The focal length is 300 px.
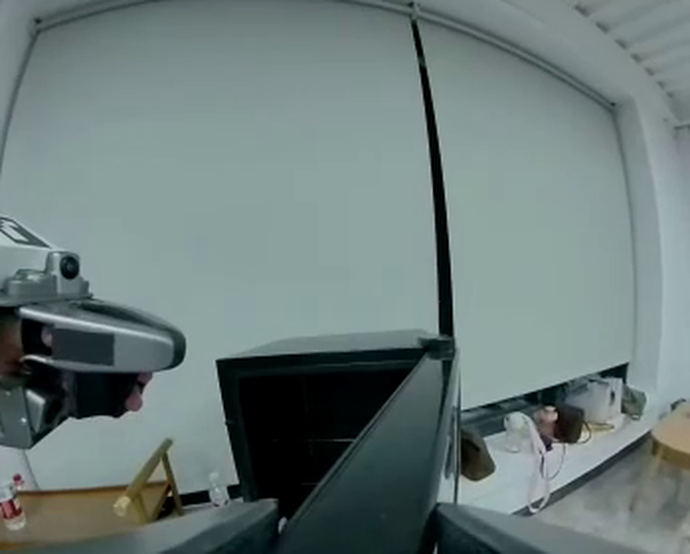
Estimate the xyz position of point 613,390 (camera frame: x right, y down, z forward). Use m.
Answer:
(1.546, 0.549, 1.258)

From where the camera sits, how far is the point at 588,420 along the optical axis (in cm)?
126.2

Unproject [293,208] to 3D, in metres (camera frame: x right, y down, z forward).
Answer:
(-0.187, -0.254, 1.124)

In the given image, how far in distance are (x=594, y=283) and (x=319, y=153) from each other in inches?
68.97

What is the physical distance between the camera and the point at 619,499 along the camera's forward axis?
997mm

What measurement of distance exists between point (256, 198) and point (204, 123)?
361 millimetres

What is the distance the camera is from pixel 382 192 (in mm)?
1228

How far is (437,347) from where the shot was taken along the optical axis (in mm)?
401

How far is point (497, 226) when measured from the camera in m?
1.353

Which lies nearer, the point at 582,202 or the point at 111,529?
the point at 111,529

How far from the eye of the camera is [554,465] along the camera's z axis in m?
1.073

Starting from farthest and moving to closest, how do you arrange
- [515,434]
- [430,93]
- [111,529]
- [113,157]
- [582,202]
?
[582,202] > [430,93] > [515,434] > [113,157] > [111,529]

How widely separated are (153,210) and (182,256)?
0.656ft

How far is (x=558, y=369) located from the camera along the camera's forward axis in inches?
55.69

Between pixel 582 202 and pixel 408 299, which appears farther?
pixel 582 202

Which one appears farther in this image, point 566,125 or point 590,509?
point 566,125

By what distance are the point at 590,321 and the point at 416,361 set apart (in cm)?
179.4

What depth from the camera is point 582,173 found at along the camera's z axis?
5.369 ft

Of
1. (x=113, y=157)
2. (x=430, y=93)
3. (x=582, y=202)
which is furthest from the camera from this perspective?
(x=582, y=202)

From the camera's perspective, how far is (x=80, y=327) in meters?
0.142

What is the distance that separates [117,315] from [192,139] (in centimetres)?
108.1

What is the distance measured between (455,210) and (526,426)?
105.7 cm

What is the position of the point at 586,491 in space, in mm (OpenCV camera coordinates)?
(1454, 1167, 1146)
